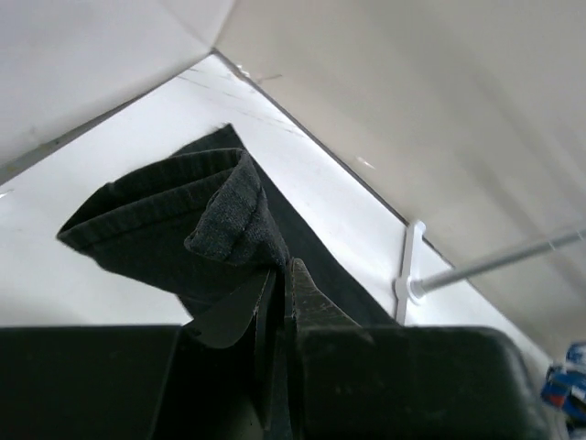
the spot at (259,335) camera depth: 8.2cm
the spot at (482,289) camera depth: 88.2cm
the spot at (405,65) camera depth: 59.1cm
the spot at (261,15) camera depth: 59.8cm
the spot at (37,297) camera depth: 33.8cm
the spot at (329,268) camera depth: 57.7cm
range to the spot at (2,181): 36.6cm
